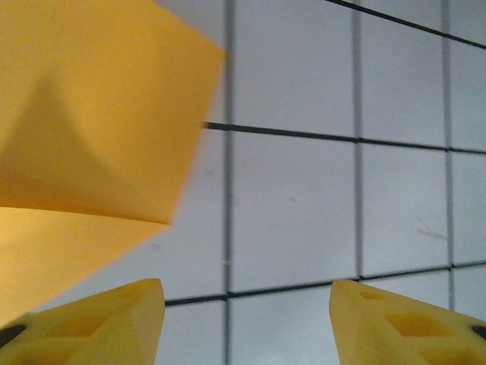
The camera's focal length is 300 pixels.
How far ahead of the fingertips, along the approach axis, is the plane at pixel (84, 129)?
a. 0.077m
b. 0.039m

a

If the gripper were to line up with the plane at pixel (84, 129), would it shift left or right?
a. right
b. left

b

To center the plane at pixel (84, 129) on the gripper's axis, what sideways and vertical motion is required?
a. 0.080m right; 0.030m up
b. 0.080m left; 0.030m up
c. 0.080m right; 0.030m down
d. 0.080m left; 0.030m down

b

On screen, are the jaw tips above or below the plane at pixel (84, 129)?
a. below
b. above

a

